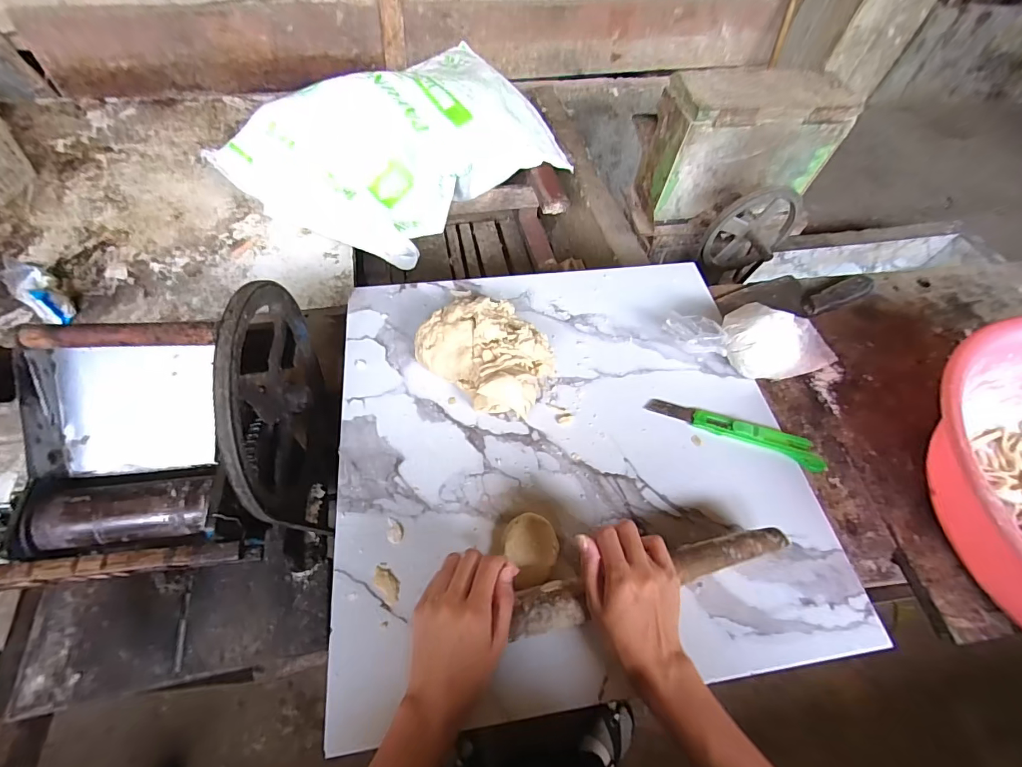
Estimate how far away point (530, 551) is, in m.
0.42
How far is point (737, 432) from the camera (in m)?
0.50
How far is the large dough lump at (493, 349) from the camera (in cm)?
51.9
